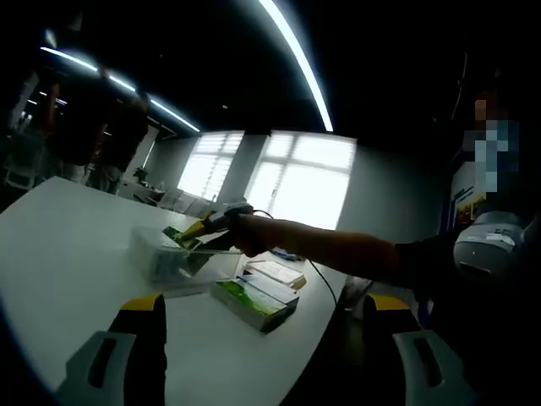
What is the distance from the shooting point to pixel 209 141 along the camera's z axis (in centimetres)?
444.4

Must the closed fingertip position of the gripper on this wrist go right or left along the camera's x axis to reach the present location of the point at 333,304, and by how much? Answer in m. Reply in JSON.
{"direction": "right", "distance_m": 0.195}

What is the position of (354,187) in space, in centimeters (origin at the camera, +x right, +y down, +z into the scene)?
(133.4, -41.2, 249.4)

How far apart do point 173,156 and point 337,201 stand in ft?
17.48

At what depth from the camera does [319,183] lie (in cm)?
279.3

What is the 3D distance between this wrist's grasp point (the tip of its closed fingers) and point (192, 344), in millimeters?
133

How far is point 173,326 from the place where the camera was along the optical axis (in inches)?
6.62

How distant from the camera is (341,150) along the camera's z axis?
2710mm

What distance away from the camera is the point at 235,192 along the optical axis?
11.509 ft

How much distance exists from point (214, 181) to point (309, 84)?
9.746 feet

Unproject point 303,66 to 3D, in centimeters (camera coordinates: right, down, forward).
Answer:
(37.8, -157.9, 139.6)

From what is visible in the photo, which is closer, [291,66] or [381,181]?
[291,66]

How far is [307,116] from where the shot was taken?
3.02m

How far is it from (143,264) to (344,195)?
2713 millimetres

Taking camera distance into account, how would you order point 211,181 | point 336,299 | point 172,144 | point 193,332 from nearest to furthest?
point 193,332
point 336,299
point 211,181
point 172,144

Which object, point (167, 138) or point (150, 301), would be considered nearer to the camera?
point (150, 301)

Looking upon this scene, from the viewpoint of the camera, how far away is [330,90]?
2034 millimetres

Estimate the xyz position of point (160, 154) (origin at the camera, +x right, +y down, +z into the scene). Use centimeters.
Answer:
(-401.9, -223.5, 554.1)

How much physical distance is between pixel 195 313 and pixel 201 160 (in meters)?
4.76

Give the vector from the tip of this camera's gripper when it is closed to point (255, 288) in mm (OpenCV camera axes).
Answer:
(-21, 97, 212)

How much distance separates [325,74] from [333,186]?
1.73 metres

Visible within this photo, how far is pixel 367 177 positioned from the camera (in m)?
2.42

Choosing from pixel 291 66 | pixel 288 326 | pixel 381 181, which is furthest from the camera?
pixel 381 181

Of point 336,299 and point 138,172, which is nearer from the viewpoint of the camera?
point 336,299

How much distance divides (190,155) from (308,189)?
3.70 metres

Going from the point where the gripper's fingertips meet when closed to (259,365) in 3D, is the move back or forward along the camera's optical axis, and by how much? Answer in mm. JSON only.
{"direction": "forward", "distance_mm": 29}

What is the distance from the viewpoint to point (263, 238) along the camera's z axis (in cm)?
42.1
